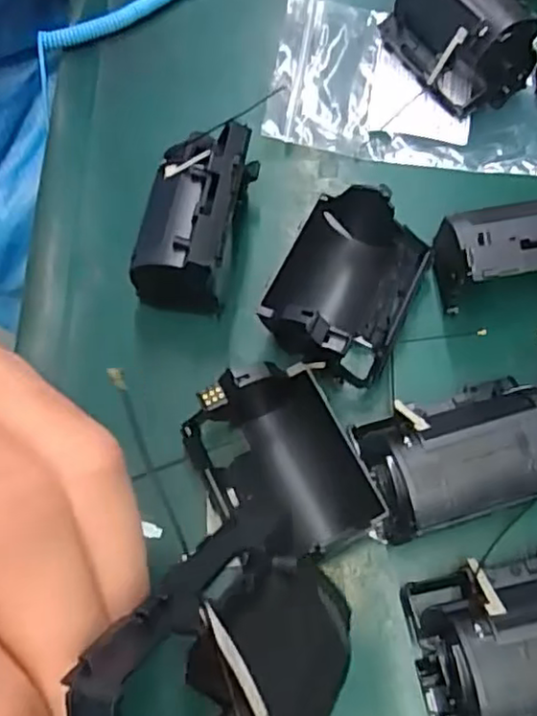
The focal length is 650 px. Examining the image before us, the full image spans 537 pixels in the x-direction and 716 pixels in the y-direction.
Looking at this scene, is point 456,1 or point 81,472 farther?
point 456,1

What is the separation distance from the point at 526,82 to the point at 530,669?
269mm

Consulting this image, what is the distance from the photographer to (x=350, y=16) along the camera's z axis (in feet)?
1.13

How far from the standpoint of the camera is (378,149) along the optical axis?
31.2 cm

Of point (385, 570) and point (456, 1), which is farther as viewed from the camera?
point (456, 1)

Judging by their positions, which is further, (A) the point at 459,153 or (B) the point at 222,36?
(B) the point at 222,36

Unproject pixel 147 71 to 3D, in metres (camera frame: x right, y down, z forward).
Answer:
(-0.064, -0.154, 0.351)

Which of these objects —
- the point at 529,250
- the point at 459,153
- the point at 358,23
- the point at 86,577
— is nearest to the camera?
the point at 86,577

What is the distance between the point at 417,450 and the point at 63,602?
0.442 feet

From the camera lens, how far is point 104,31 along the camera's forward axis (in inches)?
13.89

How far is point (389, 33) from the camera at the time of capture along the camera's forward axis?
330 mm

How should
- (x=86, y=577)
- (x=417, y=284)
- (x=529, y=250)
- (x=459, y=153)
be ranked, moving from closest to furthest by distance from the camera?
(x=86, y=577) → (x=529, y=250) → (x=417, y=284) → (x=459, y=153)

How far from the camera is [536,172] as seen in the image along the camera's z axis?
30.0cm

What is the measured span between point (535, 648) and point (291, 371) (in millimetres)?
119

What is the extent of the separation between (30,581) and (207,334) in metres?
0.19

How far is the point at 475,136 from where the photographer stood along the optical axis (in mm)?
316

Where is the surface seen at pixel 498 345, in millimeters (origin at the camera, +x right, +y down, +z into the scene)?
(98, -5, 273)

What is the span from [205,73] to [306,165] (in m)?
0.08

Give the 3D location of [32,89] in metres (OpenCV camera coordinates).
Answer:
(-0.179, -0.205, 0.507)

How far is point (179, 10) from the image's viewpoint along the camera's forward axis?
36.2 cm

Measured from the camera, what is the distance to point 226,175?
25.7 centimetres

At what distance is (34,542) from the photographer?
0.11 metres
